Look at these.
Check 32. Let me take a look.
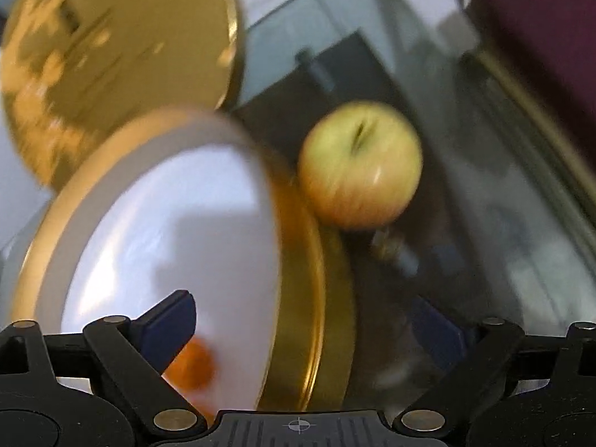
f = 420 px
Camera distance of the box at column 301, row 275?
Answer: around 0.229 meters
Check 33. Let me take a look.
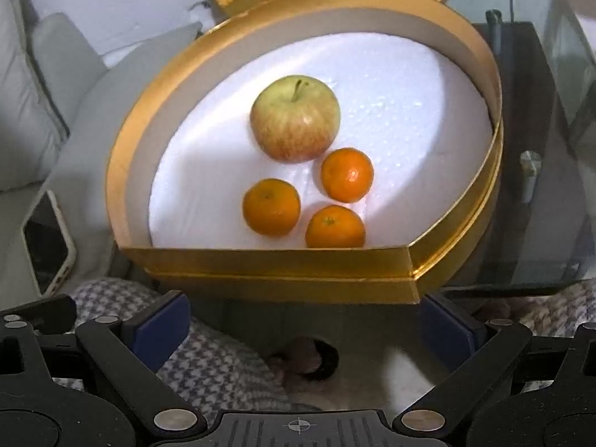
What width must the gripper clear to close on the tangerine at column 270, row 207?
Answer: around 0.047 meters
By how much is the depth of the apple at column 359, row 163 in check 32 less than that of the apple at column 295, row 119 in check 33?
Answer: 0.076 meters
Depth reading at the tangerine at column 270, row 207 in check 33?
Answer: around 0.326 meters
